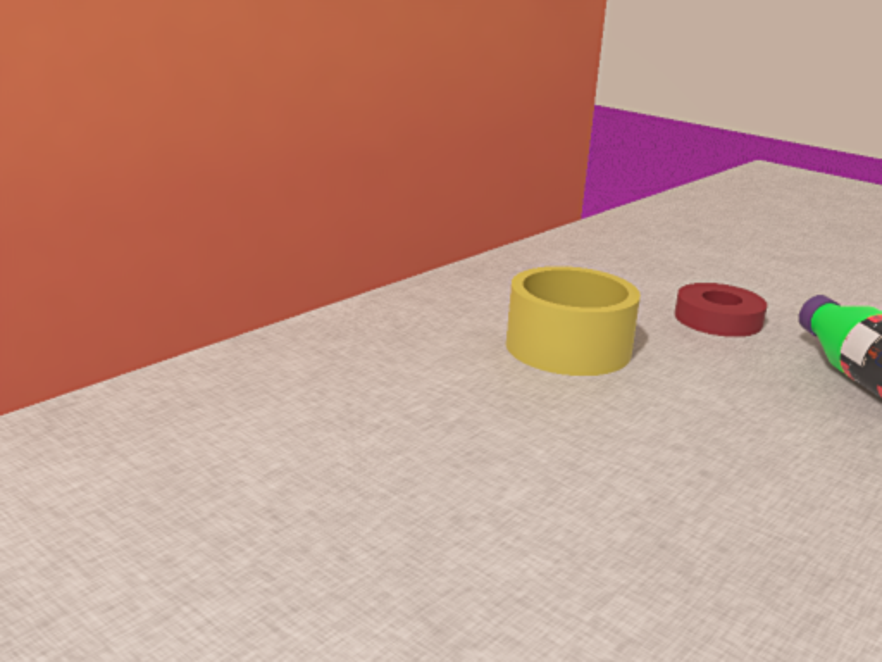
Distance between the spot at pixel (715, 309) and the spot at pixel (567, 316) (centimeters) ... 16 cm
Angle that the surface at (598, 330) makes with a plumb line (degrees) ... 0 degrees
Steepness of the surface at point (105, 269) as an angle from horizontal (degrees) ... 90 degrees
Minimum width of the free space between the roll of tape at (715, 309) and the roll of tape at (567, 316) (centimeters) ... 7 cm
